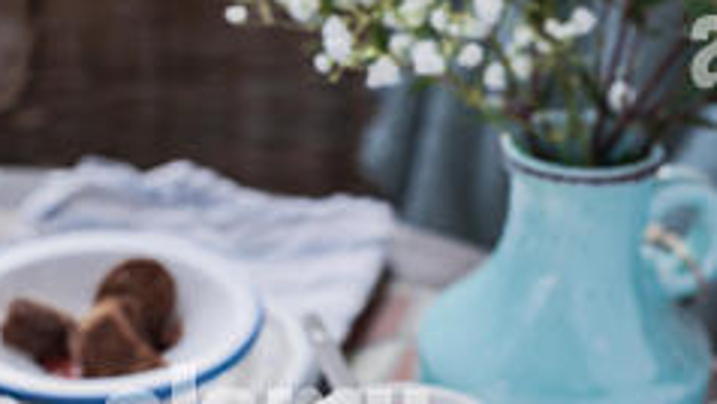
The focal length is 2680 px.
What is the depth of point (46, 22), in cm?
178.2
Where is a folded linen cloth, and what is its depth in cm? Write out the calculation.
Location: (233, 230)
Opposite edges: (46, 182), (381, 266)
Size in pixels = √((381 − 46)² + (266 − 182)²) = 345 px
True size ≈ 17.2 cm
Distance = focal length × true size / size in pixels = 2680 × 17.2 / 345 = 133.6 cm
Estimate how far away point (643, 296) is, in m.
1.131
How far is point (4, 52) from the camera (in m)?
1.710
